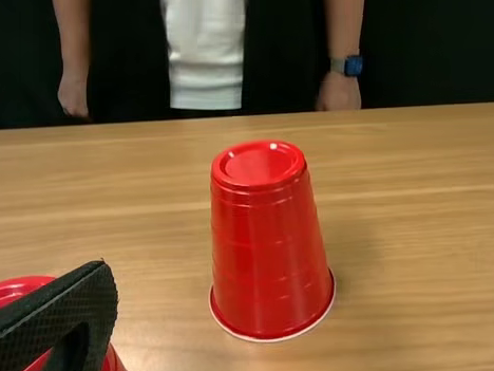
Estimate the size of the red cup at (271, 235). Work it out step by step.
Real size ≈ 13.7 cm
Edges: (271, 141), (271, 340)
Size in the image = 340 - 141 = 199 px
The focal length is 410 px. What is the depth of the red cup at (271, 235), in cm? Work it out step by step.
Distance from the camera = focal length × real size / size in the image = 410 × 13.7 / 199 = 28.2 cm
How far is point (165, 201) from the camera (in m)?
0.435
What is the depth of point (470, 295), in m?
0.304
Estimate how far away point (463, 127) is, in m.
0.563
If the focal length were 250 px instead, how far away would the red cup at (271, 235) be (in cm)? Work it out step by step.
Distance from the camera = focal length × real size / size in the image = 250 × 13.7 / 199 = 17.2 cm
